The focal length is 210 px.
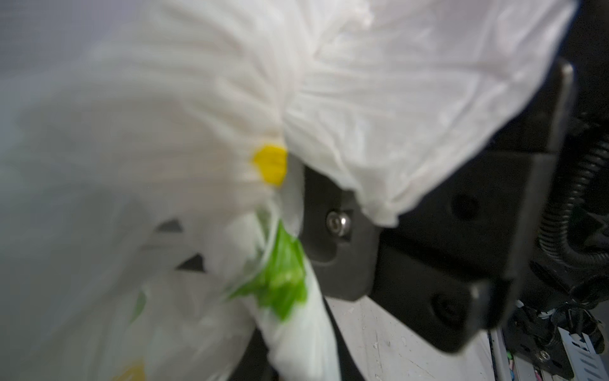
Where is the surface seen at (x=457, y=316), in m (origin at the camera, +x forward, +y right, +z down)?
(0.052, 0.039, 0.029)

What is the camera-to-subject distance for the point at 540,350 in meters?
0.288

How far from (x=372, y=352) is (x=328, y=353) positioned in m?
0.274

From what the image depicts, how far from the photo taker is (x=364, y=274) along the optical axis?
0.066m

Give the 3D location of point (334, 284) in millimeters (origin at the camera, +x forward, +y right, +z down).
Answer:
(67, 11, 28)

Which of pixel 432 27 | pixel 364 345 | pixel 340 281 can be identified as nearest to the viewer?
pixel 432 27

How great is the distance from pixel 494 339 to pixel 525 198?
39.7 centimetres

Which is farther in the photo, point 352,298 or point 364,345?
point 364,345

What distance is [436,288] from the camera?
55mm

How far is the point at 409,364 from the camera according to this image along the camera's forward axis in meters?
0.270

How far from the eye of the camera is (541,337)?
292 mm

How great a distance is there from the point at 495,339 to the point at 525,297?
8.9cm

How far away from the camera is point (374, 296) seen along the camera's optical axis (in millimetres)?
70

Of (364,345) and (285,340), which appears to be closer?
(285,340)

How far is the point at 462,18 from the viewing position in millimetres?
43

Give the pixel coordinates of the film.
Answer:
(197, 98)

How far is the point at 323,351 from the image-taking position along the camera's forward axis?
0.200 ft
